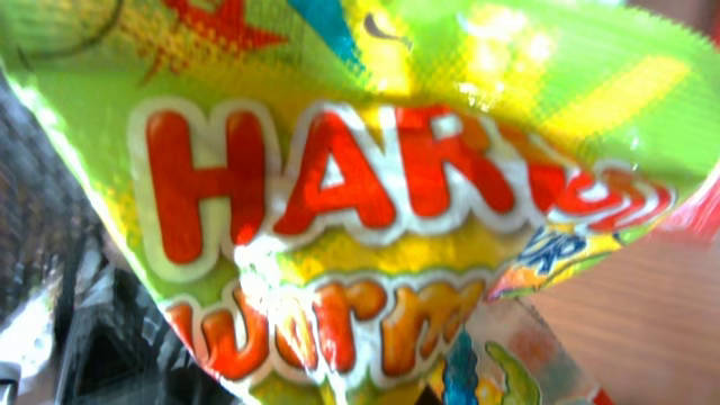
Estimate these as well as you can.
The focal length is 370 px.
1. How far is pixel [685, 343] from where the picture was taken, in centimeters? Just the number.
23
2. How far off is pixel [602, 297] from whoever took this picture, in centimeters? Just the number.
23
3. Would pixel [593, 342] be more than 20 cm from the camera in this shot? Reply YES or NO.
YES.
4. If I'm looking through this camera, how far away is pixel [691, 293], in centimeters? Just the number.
20
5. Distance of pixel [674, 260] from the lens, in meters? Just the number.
0.20
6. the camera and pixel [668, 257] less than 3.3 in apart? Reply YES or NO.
NO.
